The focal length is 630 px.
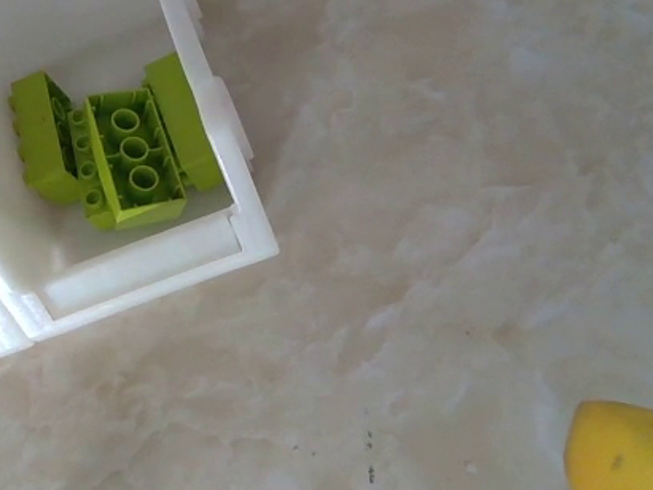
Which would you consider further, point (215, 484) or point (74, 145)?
point (74, 145)

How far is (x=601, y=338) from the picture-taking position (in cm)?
28.1

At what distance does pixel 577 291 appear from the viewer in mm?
288

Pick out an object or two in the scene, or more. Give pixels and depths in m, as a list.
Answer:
- bare marble-patterned table (512, 129): 0.313 m

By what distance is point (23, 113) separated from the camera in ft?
0.991

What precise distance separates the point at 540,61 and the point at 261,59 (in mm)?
144

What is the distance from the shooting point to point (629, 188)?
0.981 ft

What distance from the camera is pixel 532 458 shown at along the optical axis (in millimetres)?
270

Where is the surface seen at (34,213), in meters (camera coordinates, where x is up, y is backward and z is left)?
(0.015, -0.297, 0.145)

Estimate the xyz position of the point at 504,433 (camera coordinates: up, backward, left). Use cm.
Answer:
(-7.7, -27.4, -7.2)

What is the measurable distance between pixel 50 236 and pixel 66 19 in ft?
0.395

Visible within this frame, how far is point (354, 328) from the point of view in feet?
0.957

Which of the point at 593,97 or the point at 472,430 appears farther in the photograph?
the point at 593,97

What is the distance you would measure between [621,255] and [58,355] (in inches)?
10.48

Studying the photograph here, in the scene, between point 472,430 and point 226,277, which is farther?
point 226,277

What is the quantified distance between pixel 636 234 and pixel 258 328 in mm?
174

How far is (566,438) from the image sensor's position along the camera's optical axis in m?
0.271

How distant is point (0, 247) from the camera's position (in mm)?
251
